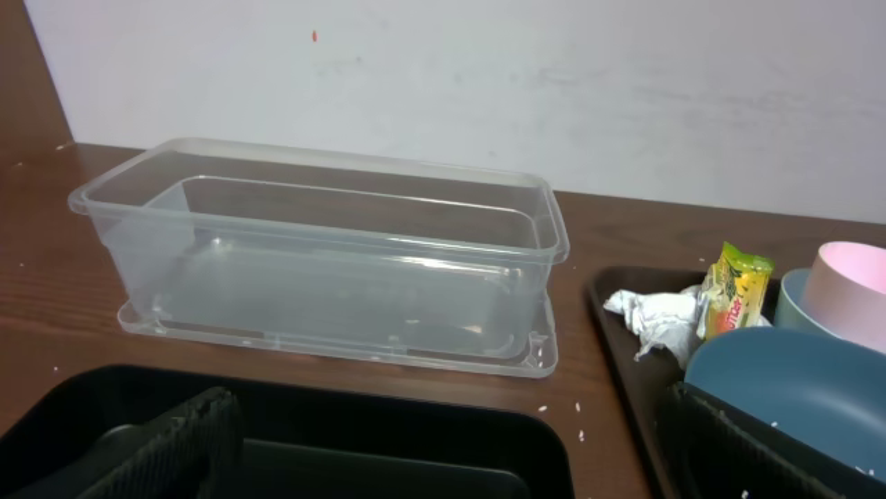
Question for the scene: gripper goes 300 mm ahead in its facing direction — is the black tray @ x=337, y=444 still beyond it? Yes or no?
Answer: no
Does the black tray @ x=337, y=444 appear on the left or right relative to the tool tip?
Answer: left
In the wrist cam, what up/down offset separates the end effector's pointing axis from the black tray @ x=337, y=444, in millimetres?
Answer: 141 down
